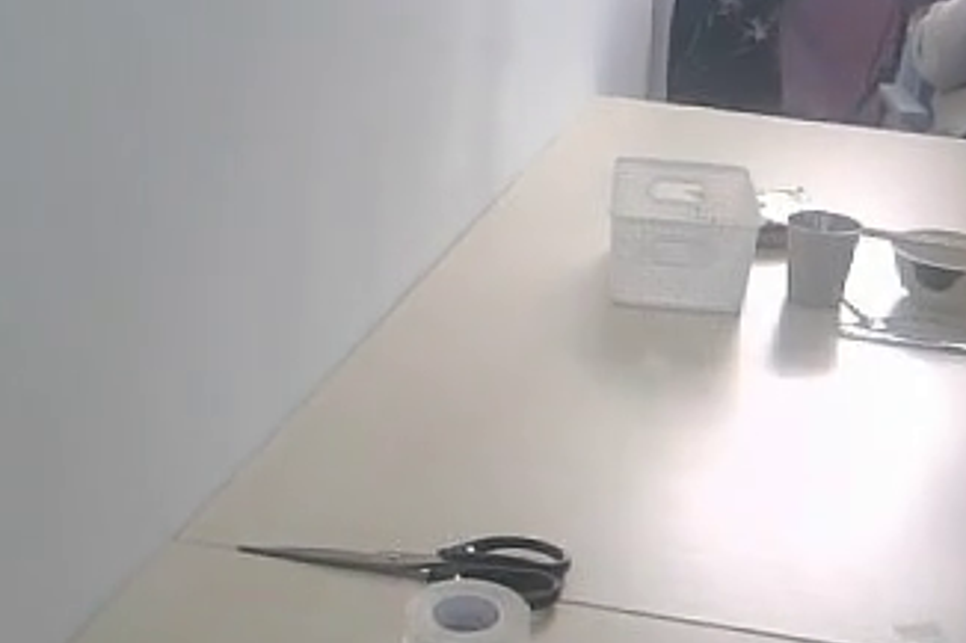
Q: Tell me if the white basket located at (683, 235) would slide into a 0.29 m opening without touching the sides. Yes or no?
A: Yes
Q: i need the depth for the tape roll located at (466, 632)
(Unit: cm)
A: 78 cm
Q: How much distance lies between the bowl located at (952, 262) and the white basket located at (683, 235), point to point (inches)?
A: 10 in
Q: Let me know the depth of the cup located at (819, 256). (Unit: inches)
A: 51 in
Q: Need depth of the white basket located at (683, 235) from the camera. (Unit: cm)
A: 125 cm
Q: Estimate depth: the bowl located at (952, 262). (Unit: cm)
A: 131 cm
